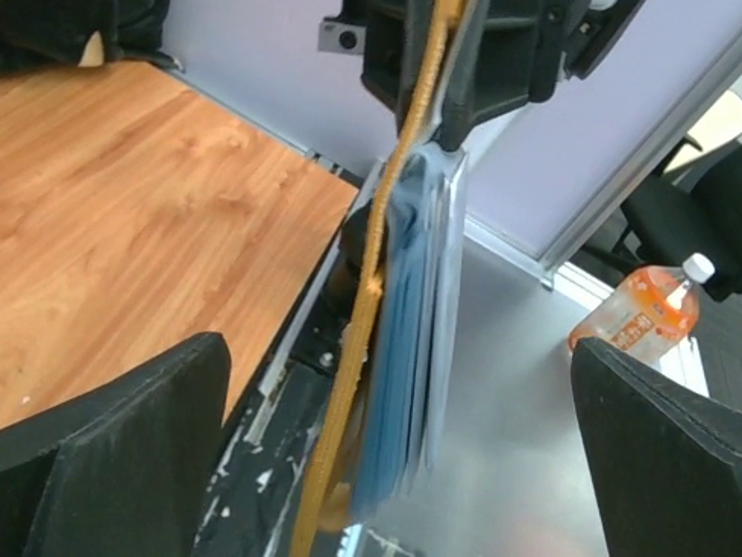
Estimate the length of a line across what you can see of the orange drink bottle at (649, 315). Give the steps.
True span: about 9.4 cm
Endpoints: (619, 285), (677, 343)
Span in pixels = sqrt((677 - 619)^2 + (343 - 285)^2) = 82 px
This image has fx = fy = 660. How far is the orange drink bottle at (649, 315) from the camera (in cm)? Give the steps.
Distance from the camera = focal length * true span / span in pixels = 660 * 9.4 / 82 = 75.7 cm
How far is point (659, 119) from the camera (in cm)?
83.3
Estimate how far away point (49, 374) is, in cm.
50.8
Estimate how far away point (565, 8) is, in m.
0.20
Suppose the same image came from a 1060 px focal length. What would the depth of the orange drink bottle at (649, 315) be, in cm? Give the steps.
Distance from the camera = focal length * true span / span in pixels = 1060 * 9.4 / 82 = 121.5 cm
